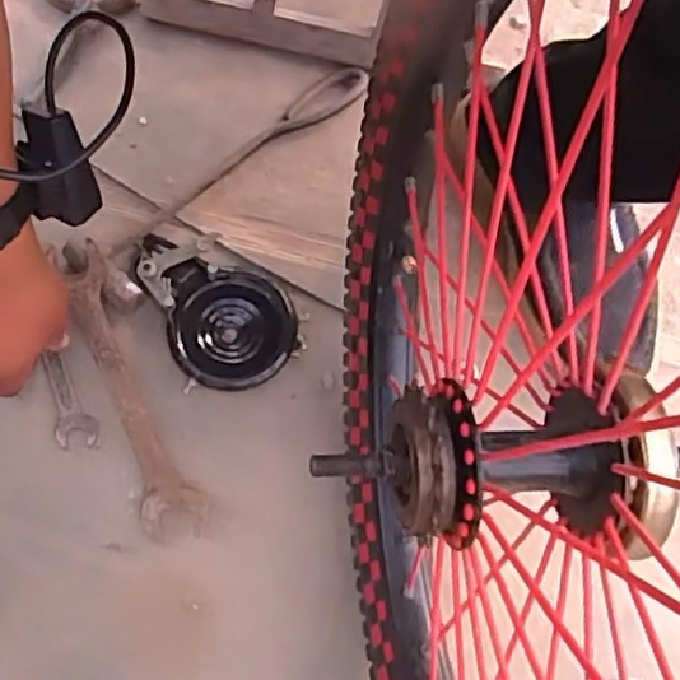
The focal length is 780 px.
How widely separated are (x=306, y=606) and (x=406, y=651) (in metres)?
0.09

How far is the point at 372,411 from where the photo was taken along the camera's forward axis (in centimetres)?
54.1

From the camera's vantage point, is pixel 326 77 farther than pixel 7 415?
Yes

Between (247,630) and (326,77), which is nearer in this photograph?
(247,630)

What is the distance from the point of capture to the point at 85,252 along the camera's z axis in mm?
567

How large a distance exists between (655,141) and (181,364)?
342mm

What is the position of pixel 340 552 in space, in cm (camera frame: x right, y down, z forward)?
(-0.2, 14.9, 56.3)

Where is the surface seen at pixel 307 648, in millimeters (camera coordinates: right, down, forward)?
(-24, 209, 542)

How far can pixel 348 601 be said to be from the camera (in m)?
0.56

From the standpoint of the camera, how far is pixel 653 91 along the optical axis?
0.49 m

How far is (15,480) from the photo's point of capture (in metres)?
0.54

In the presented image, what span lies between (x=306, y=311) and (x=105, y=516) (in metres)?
0.21

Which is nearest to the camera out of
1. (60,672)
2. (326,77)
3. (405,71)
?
(405,71)

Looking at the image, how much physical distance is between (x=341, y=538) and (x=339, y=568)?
2.1cm

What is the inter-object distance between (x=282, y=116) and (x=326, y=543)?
1.158 feet

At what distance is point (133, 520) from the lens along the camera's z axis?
54.9 centimetres

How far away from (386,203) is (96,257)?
0.23m

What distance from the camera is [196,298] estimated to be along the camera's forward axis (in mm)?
594

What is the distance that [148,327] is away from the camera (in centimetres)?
58.8

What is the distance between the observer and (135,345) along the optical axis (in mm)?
585

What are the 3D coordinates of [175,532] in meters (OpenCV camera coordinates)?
(-0.118, 0.136, 0.547)

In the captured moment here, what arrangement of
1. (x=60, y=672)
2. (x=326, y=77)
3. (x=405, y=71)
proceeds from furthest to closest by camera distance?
1. (x=326, y=77)
2. (x=60, y=672)
3. (x=405, y=71)
